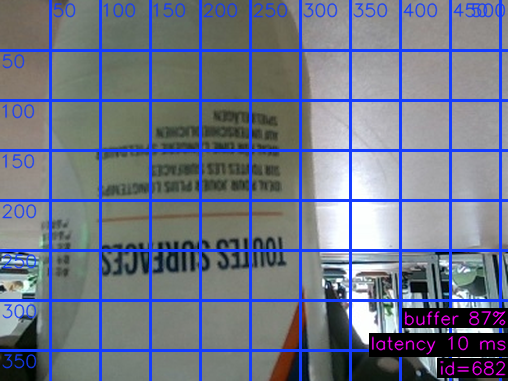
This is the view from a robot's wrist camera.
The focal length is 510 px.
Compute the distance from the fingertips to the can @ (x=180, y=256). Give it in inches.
It measures 2.7 in.
